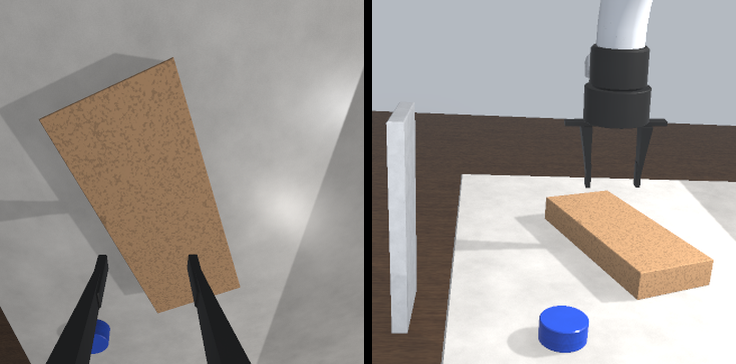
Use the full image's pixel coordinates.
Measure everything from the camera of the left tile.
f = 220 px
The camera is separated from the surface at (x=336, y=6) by 202 mm.
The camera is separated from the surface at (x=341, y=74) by 223 mm.
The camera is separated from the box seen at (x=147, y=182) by 187 mm.
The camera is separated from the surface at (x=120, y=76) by 184 mm.
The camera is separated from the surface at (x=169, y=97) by 166 mm.
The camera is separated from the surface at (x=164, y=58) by 187 mm.
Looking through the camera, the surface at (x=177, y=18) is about 179 mm away.
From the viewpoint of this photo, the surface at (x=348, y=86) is 229 mm away.
